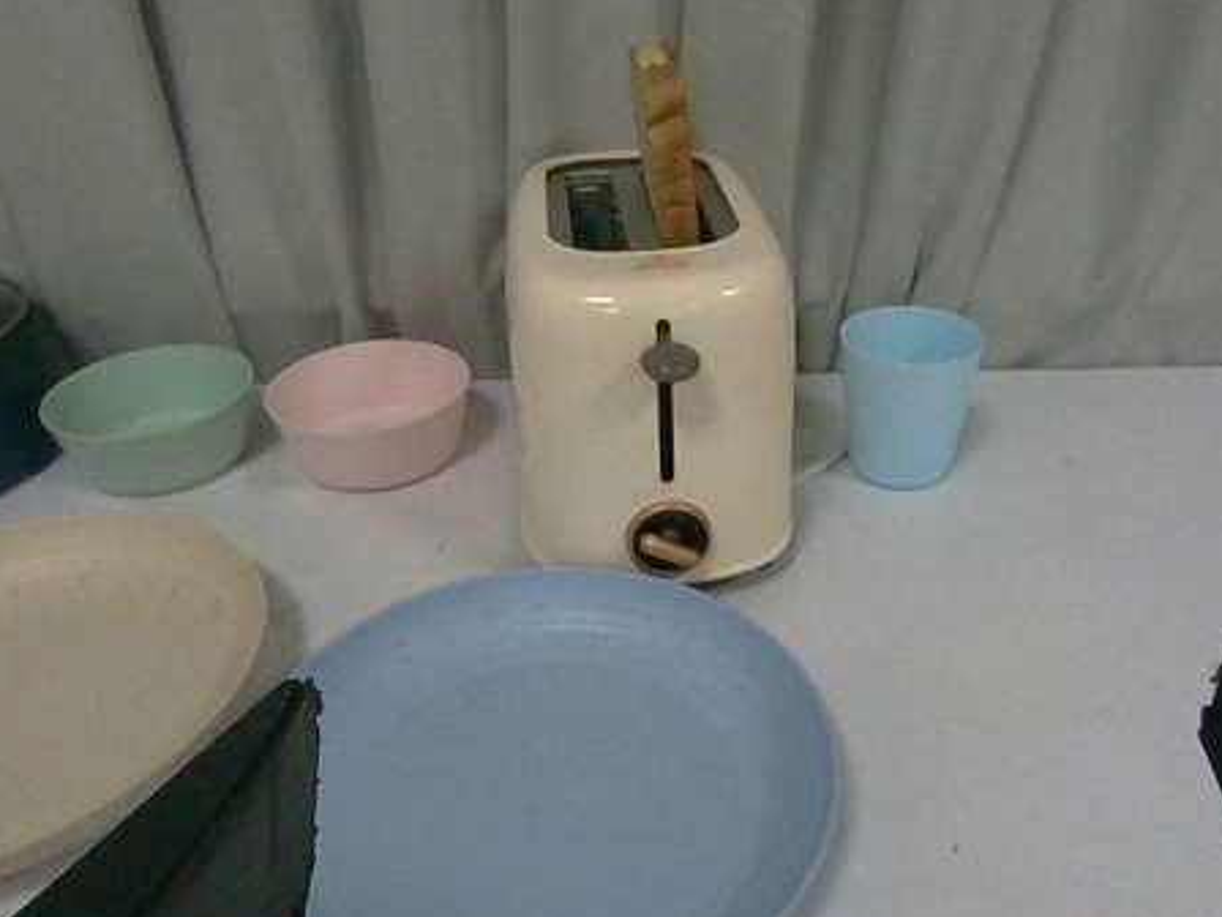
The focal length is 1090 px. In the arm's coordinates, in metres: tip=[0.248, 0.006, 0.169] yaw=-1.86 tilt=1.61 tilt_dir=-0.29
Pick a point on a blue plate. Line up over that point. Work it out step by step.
Blue plate: pixel (552, 798)
Where the gripper would land: below the picture
Offset right in the picture ≈ -0.047 m
Offset up in the picture ≈ 0.227 m
Picture right, in the arm's axes = (cos(yaw), sin(yaw)) = (cos(-1.86), sin(-1.86)) = (-0.285, -0.958)
Picture up, in the arm's axes = (-sin(yaw), cos(yaw)) = (0.958, -0.285)
Move = offset right * picture right + offset up * picture up = -0.047 * (-0.285, -0.958) + 0.227 * (0.958, -0.285) = (0.231, -0.020) m
New position = tip + move = (0.248, 0.006) + (0.231, -0.020) = (0.479, -0.014) m
Distance to move = sqrt(0.231^2 + (-0.020)^2) = 0.232 m
Lined up to begin with (within 0.02 m)? 0.232 >= 0.02, so no
